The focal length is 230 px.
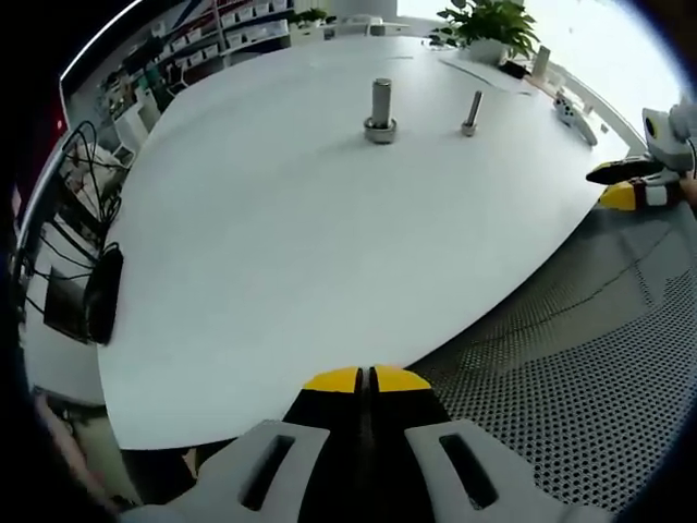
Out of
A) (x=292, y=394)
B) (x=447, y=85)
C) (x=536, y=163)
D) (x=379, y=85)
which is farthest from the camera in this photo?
(x=447, y=85)

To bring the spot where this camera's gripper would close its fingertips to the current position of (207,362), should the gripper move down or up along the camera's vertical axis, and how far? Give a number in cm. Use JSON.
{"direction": "down", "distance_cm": 1.9}

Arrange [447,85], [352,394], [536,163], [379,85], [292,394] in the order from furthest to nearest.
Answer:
[447,85], [536,163], [379,85], [292,394], [352,394]

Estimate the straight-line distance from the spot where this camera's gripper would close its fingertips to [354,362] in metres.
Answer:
0.010

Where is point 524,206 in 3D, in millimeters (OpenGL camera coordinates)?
(162, 58, -181)

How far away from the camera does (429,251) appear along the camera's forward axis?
160mm

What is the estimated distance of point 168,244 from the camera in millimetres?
172

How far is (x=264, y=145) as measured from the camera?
0.744 ft

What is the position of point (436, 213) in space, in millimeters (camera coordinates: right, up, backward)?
(60, 42, -175)

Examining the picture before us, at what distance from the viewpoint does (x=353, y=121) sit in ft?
0.790

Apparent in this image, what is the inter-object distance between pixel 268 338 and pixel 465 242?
157 millimetres

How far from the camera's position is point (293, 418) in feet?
0.223

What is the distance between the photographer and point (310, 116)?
9.97 inches

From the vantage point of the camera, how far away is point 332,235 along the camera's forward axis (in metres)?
0.167

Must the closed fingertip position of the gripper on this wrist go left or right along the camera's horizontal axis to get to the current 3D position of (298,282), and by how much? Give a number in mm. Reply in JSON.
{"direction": "left", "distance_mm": 40}

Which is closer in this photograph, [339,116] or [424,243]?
[424,243]

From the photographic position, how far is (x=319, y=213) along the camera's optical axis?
177mm

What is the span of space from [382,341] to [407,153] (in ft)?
0.588

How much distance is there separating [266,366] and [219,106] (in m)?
0.492

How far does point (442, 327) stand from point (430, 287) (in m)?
0.028

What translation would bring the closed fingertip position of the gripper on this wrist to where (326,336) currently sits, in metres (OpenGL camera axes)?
(-0.019, 0.007, -0.012)

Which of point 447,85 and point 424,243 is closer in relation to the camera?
point 424,243

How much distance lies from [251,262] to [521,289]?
0.686ft

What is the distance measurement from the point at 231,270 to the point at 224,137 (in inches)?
8.90

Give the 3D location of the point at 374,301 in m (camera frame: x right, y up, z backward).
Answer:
(0.008, -0.023, -0.146)

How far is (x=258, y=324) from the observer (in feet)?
0.459
